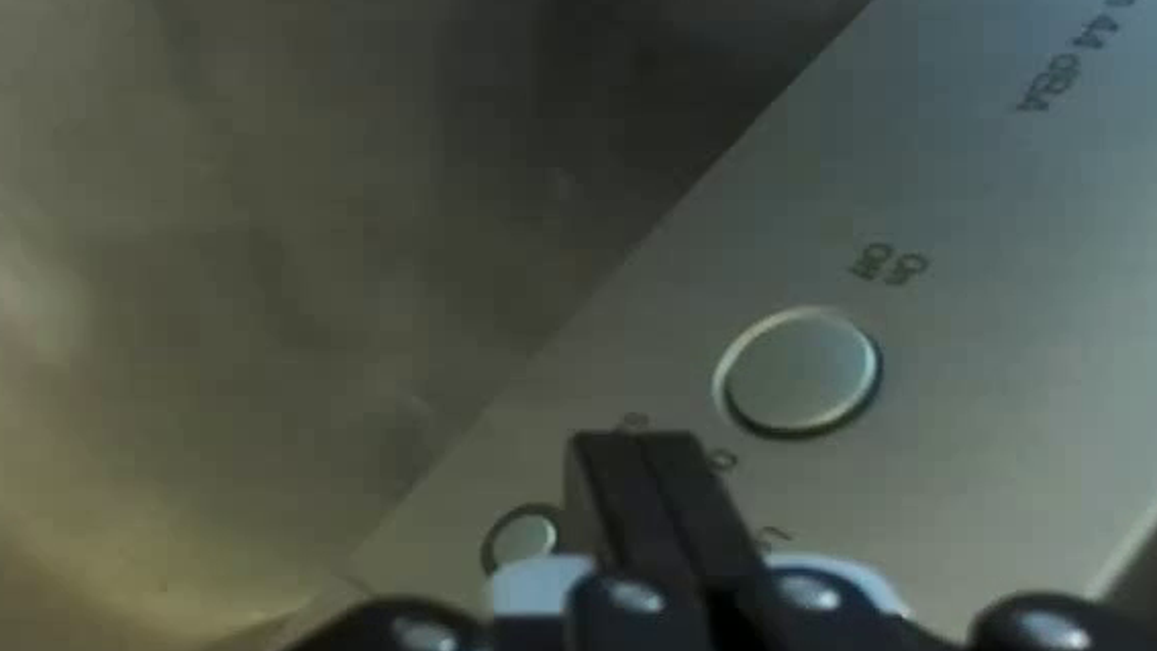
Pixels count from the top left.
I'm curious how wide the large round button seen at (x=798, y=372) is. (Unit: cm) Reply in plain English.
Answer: The span of the large round button seen at (x=798, y=372) from edge to edge is 2.3 centimetres.
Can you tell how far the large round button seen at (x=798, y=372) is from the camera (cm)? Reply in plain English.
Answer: Seen from the camera, the large round button seen at (x=798, y=372) lies at a depth of 20.6 centimetres.
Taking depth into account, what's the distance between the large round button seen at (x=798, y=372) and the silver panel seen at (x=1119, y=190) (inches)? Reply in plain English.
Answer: Measured in 3D, the distance from the large round button seen at (x=798, y=372) to the silver panel seen at (x=1119, y=190) is 1.9 inches.
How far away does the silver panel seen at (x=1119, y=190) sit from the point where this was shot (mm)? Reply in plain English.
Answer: The silver panel seen at (x=1119, y=190) lies at roughly 203 millimetres from the camera.
